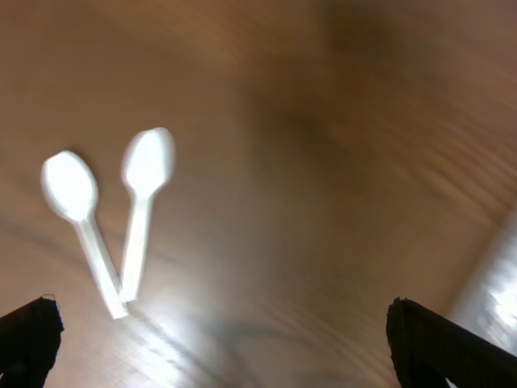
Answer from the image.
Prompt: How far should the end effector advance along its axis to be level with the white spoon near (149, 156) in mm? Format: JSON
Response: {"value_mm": 258}

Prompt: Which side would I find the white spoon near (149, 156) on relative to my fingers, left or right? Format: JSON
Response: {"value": "left"}

